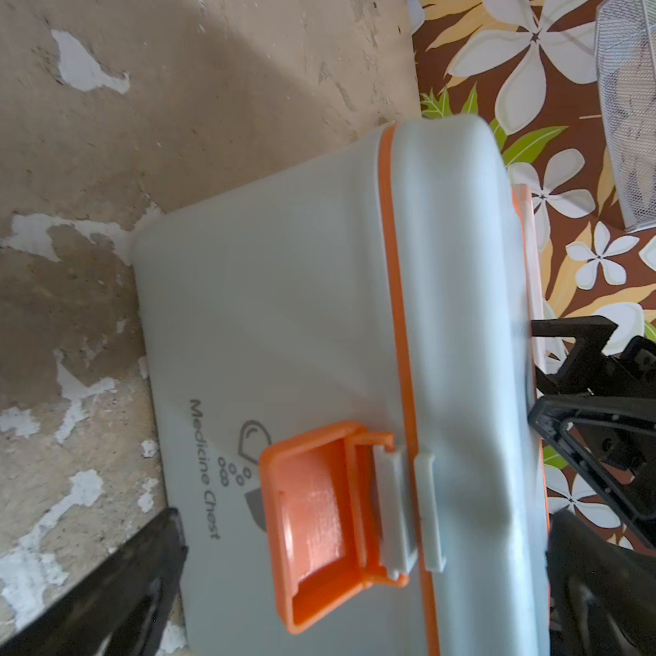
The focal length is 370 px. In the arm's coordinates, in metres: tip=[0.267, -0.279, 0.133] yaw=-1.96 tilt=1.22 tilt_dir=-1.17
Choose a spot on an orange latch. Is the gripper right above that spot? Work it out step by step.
Orange latch: at (322, 510)
Going straight down, the gripper lands at: (313, 525)
Gap right in the picture ≈ 0.002 m
Gap up in the picture ≈ 0.004 m
Picture right, in the arm's axes = (cos(yaw), sin(yaw)) = (cos(-1.96), sin(-1.96)) = (-0.379, -0.925)
Picture up, in the arm's axes = (-sin(yaw), cos(yaw)) = (0.925, -0.379)
Move = gap right × picture right + gap up × picture up = 0.002 × (-0.379, -0.925) + 0.004 × (0.925, -0.379) = (0.003, -0.003) m
New position = tip + move = (0.267, -0.279) + (0.003, -0.003) = (0.270, -0.282) m
Distance to move = √(0.003² + (-0.003)²) = 0.004 m
Lined up (within 0.02 m)? 0.004 < 0.02, so yes
